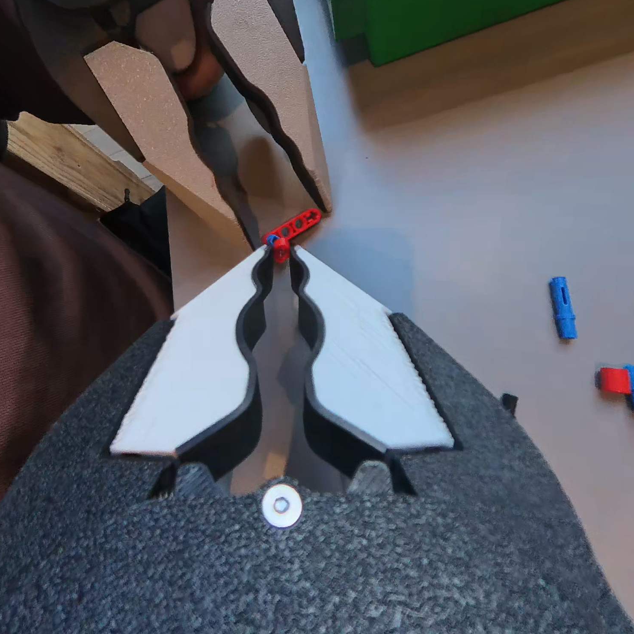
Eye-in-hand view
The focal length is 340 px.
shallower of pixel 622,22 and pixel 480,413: Pixel 480,413.
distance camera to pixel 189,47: 140 mm.
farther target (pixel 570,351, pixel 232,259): Pixel 232,259.
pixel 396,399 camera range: 77 mm.
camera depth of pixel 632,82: 156 mm.
